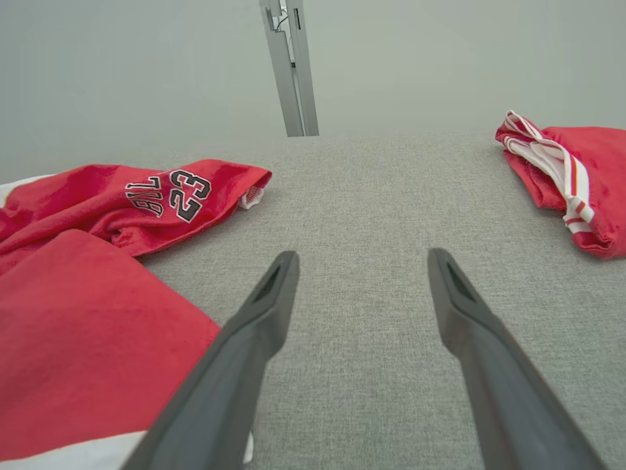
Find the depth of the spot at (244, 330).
The depth is 8.0 centimetres.
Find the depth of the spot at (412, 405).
The depth is 15.4 centimetres.
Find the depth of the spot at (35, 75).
The depth is 78.0 centimetres.
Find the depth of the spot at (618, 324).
The depth is 16.1 centimetres.
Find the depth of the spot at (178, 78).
The depth is 72.8 centimetres.
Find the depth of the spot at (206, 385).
The depth is 6.6 centimetres.
